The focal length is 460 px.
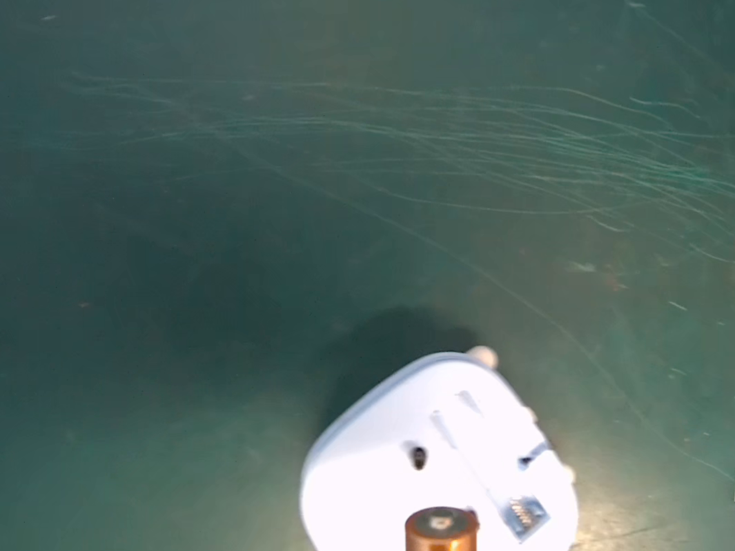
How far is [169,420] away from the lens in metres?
0.206

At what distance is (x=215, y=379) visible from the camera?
20.6 centimetres

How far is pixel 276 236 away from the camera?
0.211 meters

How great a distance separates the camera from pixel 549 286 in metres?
0.199

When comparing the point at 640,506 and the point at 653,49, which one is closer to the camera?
the point at 640,506

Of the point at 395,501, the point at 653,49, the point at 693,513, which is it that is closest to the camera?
the point at 395,501

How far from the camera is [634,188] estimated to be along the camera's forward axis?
201 millimetres

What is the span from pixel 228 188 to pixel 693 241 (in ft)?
0.690

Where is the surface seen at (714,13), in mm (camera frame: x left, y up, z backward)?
(-164, 116, -207)

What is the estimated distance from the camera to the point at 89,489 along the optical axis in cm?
20.6

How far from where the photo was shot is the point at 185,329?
20.9 cm

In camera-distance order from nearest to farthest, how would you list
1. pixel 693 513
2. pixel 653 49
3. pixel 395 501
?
pixel 395 501 < pixel 693 513 < pixel 653 49

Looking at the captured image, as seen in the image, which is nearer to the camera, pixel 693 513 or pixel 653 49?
pixel 693 513

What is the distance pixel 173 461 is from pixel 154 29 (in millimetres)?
168

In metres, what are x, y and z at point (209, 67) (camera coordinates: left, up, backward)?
(0.063, 0.079, -0.220)

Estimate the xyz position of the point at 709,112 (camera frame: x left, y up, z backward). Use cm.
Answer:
(-16.1, 7.2, -20.2)

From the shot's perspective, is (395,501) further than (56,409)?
No

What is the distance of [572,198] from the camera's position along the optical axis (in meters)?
0.203

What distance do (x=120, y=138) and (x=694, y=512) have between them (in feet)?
0.971

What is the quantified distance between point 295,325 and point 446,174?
90 millimetres

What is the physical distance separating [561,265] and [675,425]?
8.9 cm

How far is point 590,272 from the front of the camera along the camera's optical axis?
0.199 m

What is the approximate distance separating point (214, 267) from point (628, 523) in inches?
8.39
